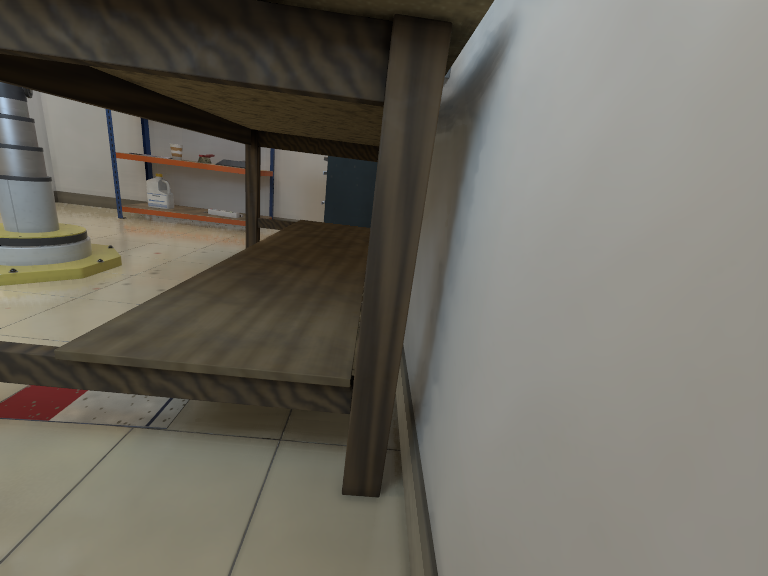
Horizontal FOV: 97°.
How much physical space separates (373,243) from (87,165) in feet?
12.226

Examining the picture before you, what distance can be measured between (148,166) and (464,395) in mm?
3568

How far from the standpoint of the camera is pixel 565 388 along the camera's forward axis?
0.673 ft

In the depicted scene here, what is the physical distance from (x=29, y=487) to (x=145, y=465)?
0.160 m

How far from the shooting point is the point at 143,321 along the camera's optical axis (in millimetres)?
649

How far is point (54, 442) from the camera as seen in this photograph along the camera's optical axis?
647 mm

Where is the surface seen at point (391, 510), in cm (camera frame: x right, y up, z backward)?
(1.3, -39.3, -59.9)

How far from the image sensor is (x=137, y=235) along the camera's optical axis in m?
2.251

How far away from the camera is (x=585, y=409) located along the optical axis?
18.5 cm

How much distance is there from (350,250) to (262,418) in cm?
85.8

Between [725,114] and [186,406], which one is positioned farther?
[186,406]

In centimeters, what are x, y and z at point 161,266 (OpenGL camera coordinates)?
(-112.2, 10.8, -170.7)

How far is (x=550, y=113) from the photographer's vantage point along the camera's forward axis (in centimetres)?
26.2

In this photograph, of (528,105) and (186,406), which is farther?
(186,406)

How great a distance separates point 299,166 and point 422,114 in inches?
111.13

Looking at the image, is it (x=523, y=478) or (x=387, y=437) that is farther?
(x=387, y=437)

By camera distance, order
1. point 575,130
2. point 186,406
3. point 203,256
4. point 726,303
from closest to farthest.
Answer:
point 726,303 < point 575,130 < point 186,406 < point 203,256

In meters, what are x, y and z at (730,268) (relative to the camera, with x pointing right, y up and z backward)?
(0.122, 0.007, -0.119)

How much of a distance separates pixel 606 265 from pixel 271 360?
0.518 meters

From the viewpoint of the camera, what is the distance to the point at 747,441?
10.8cm

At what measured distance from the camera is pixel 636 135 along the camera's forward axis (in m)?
0.170

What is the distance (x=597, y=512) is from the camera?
0.553 feet

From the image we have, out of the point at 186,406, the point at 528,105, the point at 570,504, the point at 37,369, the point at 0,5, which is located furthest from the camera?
the point at 186,406
